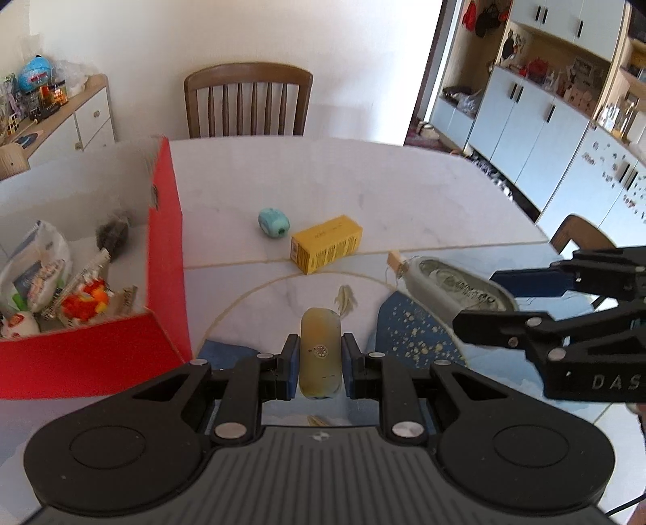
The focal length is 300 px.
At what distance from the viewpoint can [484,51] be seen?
6.722 ft

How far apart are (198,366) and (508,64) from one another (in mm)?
2851

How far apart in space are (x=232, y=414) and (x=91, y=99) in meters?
1.09

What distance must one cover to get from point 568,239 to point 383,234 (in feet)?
1.77

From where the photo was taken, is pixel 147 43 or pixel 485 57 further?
pixel 485 57

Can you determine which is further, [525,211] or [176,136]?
[525,211]

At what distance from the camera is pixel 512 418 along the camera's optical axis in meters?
0.06

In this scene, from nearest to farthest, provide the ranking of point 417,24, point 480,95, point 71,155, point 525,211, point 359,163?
point 71,155 < point 359,163 < point 417,24 < point 525,211 < point 480,95

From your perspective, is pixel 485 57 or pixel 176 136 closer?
pixel 176 136

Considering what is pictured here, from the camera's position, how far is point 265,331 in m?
0.25

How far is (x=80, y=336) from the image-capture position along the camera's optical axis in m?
0.12

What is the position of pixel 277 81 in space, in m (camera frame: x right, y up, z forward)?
(-0.146, 0.652, 0.903)

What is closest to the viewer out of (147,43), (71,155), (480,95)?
(71,155)

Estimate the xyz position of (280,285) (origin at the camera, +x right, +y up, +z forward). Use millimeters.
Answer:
(-37, -16, 288)

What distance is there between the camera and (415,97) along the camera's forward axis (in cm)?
115.7

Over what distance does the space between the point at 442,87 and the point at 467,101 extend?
423 mm

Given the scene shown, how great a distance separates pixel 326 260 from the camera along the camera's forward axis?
0.30m

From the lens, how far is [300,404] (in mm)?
215

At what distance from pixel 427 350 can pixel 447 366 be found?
0.596ft

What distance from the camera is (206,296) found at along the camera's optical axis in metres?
0.27

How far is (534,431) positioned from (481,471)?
1.9 centimetres

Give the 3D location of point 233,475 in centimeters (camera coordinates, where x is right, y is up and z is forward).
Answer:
(-1.6, -3.8, 4.5)

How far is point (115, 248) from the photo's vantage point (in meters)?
0.26
